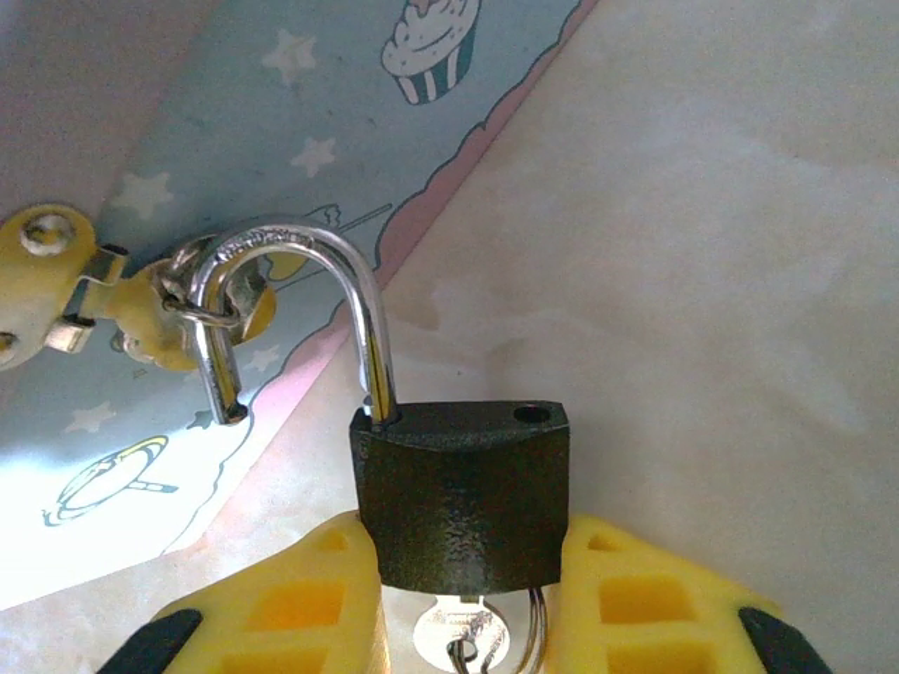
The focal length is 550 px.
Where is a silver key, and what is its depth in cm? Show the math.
Pixel: (454, 618)
Opposite edges: (413, 633), (509, 633)
Apparent size = 509 - 413 = 96 px
Real size ≈ 1.6 cm
Distance from the camera = focal length * real size / apparent size = 550 * 1.6 / 96 = 9.2 cm
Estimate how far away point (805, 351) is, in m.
0.080
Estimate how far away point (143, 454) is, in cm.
10.1
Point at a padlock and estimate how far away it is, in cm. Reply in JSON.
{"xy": [460, 480], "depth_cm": 7.9}
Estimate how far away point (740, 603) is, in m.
0.065
